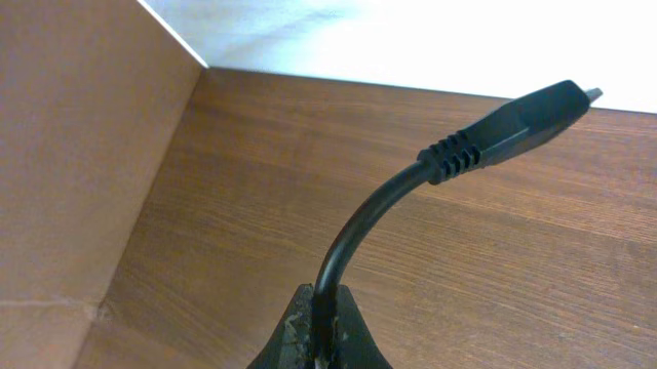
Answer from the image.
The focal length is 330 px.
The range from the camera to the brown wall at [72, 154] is 42.2 centimeters.
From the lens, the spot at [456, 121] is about 43.2 centimeters away.
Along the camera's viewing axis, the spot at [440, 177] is 9.6 centimeters out.
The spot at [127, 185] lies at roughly 50.1 centimeters from the camera.
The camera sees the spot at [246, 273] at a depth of 44.6 centimeters.
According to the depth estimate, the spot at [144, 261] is 49.8 centimeters from the camera.
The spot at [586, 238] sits 35.1 centimeters from the camera.
